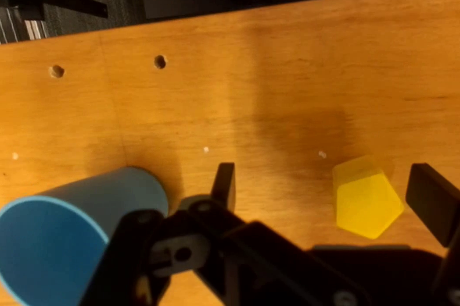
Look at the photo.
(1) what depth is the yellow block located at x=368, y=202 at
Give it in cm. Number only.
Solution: 16.6
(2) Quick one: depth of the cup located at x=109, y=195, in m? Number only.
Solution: 0.186
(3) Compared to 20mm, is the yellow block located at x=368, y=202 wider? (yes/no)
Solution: yes
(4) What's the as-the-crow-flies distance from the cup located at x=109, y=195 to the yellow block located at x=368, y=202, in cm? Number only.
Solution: 14.4
